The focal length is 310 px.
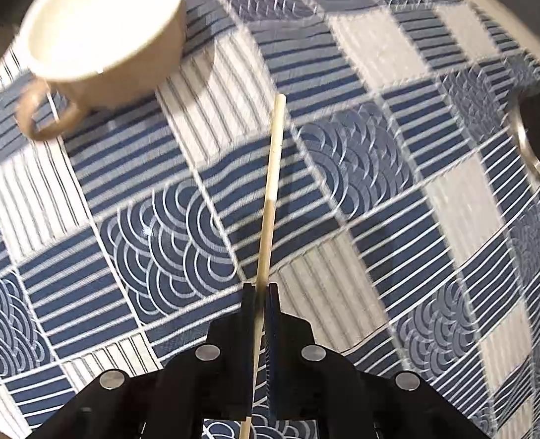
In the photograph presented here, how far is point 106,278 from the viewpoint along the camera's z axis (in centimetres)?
15.8

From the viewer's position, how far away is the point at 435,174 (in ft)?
0.655

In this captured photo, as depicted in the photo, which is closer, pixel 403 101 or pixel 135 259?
pixel 135 259

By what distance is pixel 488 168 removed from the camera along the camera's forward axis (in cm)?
21.2

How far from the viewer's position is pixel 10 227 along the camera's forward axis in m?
0.145

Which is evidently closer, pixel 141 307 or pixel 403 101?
pixel 141 307

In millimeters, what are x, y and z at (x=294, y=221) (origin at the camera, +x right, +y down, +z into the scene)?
(15, 1, 179)

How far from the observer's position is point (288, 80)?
0.599 ft

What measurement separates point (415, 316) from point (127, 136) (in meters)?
0.224

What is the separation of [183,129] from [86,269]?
0.103 meters

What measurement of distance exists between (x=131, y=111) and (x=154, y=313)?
0.402 feet

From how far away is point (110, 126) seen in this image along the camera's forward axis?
0.162 metres

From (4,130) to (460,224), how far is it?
34.3 centimetres

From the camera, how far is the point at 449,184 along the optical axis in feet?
0.661

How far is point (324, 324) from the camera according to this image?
179mm

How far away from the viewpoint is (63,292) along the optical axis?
152mm

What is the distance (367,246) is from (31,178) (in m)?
0.221

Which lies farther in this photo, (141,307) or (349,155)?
(349,155)

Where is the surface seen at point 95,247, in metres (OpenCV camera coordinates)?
(-0.102, 0.017, 0.158)

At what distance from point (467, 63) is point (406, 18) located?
74mm

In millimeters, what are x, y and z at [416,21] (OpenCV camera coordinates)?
(136, -179, 211)
